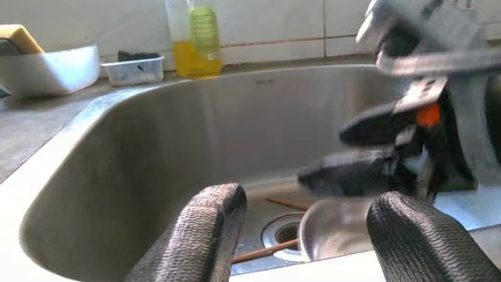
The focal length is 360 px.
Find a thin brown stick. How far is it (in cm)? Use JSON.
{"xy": [272, 249], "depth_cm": 47.1}
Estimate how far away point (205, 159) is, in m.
0.535
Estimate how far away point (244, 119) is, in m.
0.550
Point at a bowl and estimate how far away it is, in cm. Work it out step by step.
Location: (59, 73)
Endpoints: (47, 52), (52, 96)
Apparent span = sqrt((52 - 47)**2 + (96 - 52)**2) = 44 px
Actual span ~ 5.3 cm
Depth = focal length * actual span / apparent span = 360 * 5.3 / 44 = 43.4 cm
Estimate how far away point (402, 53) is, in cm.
18.1
